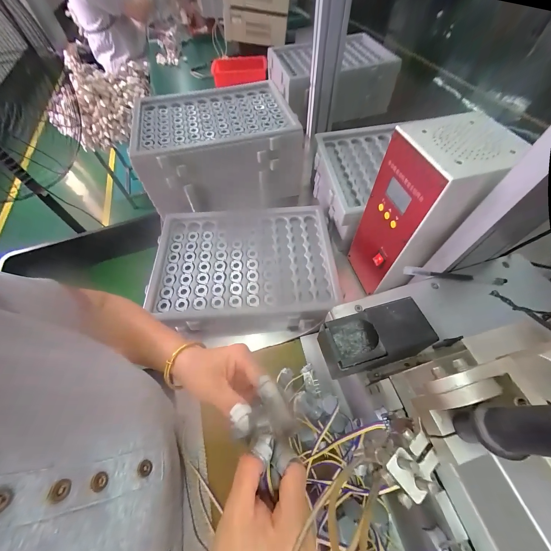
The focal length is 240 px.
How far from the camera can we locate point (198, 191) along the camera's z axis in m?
0.599

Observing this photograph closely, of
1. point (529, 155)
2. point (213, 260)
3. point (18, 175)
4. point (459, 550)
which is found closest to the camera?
point (459, 550)

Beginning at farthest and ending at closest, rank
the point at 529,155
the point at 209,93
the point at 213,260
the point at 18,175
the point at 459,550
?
the point at 18,175 → the point at 209,93 → the point at 213,260 → the point at 529,155 → the point at 459,550

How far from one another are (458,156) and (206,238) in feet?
1.568

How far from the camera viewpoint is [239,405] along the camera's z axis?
205 mm

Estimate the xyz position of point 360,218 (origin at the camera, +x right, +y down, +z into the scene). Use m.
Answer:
(0.170, -0.115, 0.475)

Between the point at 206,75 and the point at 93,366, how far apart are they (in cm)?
155.9

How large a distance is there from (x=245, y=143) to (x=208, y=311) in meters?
0.388

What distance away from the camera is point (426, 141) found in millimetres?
297

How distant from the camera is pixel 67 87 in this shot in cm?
116.8

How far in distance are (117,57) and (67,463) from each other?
2.172 m

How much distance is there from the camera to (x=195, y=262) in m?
0.529

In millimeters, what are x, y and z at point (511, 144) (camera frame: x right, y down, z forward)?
(287, -160, 287)

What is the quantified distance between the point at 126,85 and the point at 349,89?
111.3 centimetres

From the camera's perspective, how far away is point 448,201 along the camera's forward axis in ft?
0.951

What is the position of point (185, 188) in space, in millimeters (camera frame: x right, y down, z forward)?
(-223, -217, 587)

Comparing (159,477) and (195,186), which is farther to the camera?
(195,186)

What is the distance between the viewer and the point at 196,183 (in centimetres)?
57.7

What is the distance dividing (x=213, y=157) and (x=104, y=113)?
1208 mm

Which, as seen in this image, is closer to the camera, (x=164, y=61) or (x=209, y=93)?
(x=209, y=93)

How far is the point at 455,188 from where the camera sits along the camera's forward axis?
27.5cm

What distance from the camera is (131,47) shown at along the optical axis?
1.469m

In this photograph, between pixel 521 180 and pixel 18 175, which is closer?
pixel 521 180
